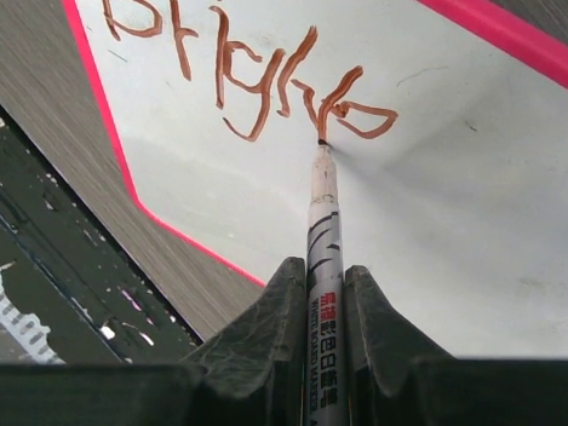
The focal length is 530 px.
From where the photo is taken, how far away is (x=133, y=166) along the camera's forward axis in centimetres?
30.4

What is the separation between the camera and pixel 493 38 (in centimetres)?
10.8

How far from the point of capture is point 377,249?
222mm

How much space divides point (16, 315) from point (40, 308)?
0.024 metres

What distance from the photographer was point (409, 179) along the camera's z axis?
16.8cm

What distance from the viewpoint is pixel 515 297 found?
19.2 cm

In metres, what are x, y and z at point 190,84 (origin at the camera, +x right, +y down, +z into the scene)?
(-0.033, -0.047, 0.194)

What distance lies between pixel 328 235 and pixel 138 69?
0.362 ft

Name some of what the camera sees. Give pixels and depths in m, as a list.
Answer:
- marker [323, 209]: 0.152 m
- whiteboard [557, 228]: 0.147 m

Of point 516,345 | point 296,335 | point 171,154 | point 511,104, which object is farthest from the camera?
point 171,154

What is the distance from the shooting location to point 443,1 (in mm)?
108

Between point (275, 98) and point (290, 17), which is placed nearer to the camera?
point (290, 17)

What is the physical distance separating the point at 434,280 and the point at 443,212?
54 mm

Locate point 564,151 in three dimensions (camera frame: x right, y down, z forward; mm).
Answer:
(69, -15, 122)

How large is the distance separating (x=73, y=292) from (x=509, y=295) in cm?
34.7

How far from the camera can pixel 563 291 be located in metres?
0.171

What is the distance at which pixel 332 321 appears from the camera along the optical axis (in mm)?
124
